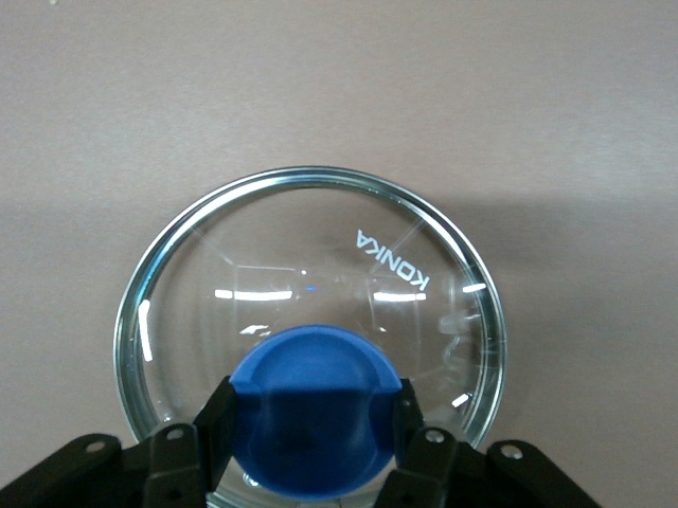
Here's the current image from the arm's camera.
How far into the scene is the surface at [442, 266], counting from the camera? No need to be exact. Reply in plain English. Answer: Seen from the camera, the surface at [442, 266] lies at a depth of 18 centimetres.
What's the length of the vector from the lid located at [318, 245] to the surface at [499, 328]? No need to be exact. Reply in plain English. Answer: The direct distance between the lid located at [318, 245] and the surface at [499, 328] works out to 9 centimetres.
How far is the lid located at [318, 245] from me, looking through this camera? No need to be exact. Reply in plain English. Answer: Looking through the camera, the lid located at [318, 245] is about 18 centimetres away.
Depth to the surface at [122, 368], please. No need to be exact. Reply in plain English. Answer: The depth of the surface at [122, 368] is 18 centimetres.
What is the depth value of the surface at [299, 367]? No need to be exact. Reply in plain English. Answer: Relative to the camera, the surface at [299, 367] sits at a depth of 14 centimetres.
In the actual world, the surface at [183, 159] is how far from the surface at [122, 368]? No need to be exact. Reply in plain English. Answer: Going straight from the surface at [183, 159] to the surface at [122, 368] covers 10 centimetres.
How distant is the surface at [299, 367] from the surface at [637, 239]? No need to be exact. Reply in plain English. Answer: A string stretched from the surface at [637, 239] to the surface at [299, 367] would measure 16 centimetres.
Range to the surface at [524, 238]? No need to be exact. Reply in plain English. Answer: The distance from the camera to the surface at [524, 238] is 19 centimetres.
